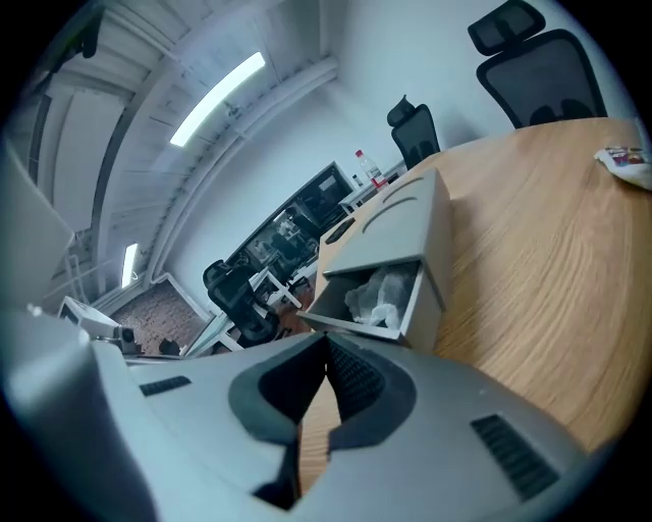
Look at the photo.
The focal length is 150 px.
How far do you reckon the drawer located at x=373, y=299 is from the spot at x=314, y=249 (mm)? 2968 mm.
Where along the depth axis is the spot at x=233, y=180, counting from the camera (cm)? 243.8 cm.
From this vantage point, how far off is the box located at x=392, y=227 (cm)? 15.0 cm.
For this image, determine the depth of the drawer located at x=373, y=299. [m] 0.130 m.
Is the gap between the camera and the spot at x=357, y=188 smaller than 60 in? No.
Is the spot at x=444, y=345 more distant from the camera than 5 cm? Yes.
